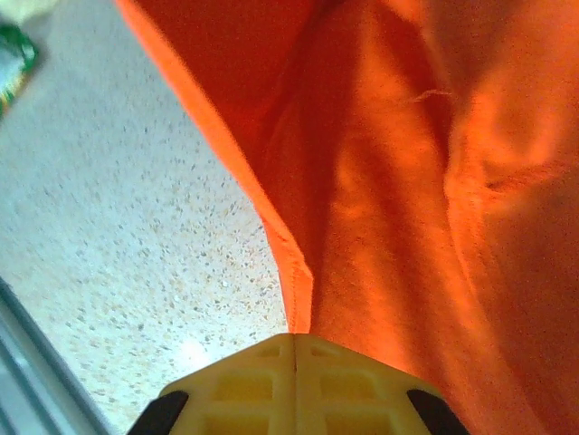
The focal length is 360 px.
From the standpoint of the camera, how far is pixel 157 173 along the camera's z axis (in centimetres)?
30.5

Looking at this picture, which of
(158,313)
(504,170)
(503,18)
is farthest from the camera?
(158,313)

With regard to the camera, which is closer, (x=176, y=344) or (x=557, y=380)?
(x=557, y=380)

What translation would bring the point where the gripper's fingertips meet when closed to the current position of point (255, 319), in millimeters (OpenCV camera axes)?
(-25, 31, 144)

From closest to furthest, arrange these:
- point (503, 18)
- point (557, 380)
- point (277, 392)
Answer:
point (277, 392) → point (557, 380) → point (503, 18)

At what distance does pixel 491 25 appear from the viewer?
0.725 ft

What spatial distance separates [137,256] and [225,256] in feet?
0.268

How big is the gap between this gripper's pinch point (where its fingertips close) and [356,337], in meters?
0.124

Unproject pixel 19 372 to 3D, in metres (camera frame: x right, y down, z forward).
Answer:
(-0.226, 0.125, 0.291)

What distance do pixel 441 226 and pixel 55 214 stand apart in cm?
33.7

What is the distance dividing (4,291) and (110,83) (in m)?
0.226

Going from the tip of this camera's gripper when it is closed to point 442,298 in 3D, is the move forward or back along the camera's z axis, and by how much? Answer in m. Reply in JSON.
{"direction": "forward", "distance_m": 0.101}

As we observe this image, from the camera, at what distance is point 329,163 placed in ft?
0.780

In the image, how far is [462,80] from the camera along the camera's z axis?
0.714 ft

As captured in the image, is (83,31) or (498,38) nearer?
(498,38)

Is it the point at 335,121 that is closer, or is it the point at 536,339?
the point at 536,339

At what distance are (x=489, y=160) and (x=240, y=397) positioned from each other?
0.194 meters

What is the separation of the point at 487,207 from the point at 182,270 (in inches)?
8.24

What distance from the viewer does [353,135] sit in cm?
23.8

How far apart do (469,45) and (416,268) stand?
14.5 cm

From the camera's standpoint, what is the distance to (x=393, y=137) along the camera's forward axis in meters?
0.228

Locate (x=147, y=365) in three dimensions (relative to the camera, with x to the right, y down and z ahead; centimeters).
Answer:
(-10.4, 10.4, 25.4)

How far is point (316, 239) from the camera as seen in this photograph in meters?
0.226

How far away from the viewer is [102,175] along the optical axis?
0.327m

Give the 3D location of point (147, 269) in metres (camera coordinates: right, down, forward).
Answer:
(-0.113, 0.038, 0.278)

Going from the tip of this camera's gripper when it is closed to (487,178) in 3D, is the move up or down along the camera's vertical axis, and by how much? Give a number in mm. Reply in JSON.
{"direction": "up", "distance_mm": 59}

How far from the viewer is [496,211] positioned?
7.68 inches
